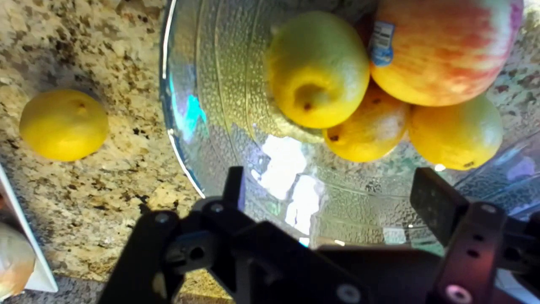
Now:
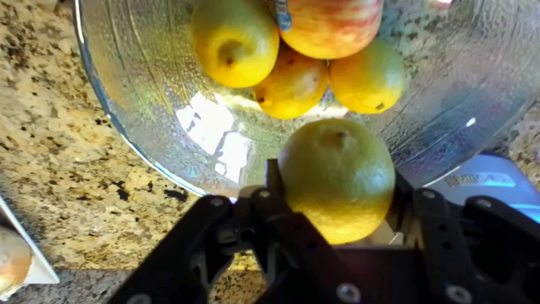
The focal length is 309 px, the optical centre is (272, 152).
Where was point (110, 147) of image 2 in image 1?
[142, 159]
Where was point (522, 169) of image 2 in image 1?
out of view
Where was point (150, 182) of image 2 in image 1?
[176, 201]
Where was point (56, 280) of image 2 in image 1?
[55, 289]
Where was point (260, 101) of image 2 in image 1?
[333, 139]
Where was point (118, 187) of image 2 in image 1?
[140, 201]
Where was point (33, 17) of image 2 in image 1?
[92, 12]
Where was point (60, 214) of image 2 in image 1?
[73, 220]
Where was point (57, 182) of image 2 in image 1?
[77, 187]
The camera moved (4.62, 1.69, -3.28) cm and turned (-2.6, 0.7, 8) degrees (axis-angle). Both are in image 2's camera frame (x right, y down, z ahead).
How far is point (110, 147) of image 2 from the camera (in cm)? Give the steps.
Same point in image 1: (142, 159)
Lens distortion: small
Without the rotation = (142, 159) rotated by (2.6, -0.7, -8) degrees = (139, 163)
Shift in x = 139 − 110 = 29 px
Pixels from centre = 139 − 272 = -133 px
Depth = (focal length × move right − pixels from centre × move ahead) ÷ shift = (309 × 4.62 − (-133) × (-3.28)) ÷ 29 = (1427.58 − 436.24) ÷ 29 = 991.34 ÷ 29 = 34.2 cm
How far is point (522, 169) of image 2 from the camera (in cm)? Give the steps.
Same point in image 1: out of view, so can't triangulate
Estimated depth ≈ 42.7 cm
